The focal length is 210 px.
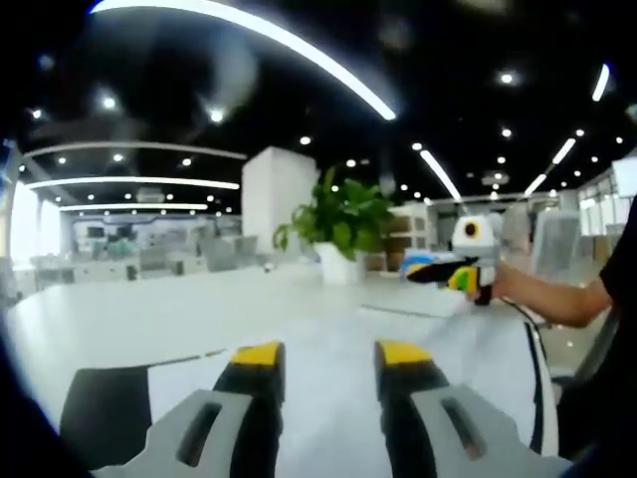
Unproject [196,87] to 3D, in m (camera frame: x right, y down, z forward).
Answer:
(-1.687, -2.042, 1.777)

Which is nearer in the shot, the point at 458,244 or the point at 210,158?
the point at 458,244

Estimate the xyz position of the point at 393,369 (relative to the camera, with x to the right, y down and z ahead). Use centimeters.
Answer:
(3.0, 5.6, 8.0)

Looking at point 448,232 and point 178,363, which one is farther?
point 448,232

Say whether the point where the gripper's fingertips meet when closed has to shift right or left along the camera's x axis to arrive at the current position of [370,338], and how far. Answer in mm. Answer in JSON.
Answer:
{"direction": "right", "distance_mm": 62}

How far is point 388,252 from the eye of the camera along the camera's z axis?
748 mm

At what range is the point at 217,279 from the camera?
2.619 feet

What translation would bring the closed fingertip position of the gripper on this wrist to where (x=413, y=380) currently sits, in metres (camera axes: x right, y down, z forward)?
(0.039, 0.006, -0.055)

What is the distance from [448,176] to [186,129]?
5.562m

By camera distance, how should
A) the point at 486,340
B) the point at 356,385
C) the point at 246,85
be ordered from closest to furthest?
the point at 356,385 < the point at 486,340 < the point at 246,85

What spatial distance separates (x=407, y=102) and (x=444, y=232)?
3456 mm

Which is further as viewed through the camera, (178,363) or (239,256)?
(239,256)

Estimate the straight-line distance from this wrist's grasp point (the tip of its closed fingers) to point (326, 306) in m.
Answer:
0.306

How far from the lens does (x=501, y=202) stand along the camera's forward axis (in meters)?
3.844

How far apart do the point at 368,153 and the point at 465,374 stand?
441.0 centimetres

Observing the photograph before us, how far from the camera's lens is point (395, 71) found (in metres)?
1.835

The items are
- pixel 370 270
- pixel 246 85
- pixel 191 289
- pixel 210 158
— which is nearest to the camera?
pixel 191 289

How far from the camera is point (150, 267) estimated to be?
5.961 feet

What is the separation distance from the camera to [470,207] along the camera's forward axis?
439.6cm

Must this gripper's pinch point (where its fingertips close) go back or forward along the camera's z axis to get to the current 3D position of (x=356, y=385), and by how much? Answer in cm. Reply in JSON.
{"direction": "forward", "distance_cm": 3.3}

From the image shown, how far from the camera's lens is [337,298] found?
0.482m

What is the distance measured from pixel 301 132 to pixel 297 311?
359.0cm

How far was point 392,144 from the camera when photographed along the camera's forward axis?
354.9 cm

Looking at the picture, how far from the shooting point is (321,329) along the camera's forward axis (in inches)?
11.90

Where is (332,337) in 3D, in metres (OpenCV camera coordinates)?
(0.009, 0.128, 0.273)

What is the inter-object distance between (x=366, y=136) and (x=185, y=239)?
14.772 feet

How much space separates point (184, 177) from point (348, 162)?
3.780m
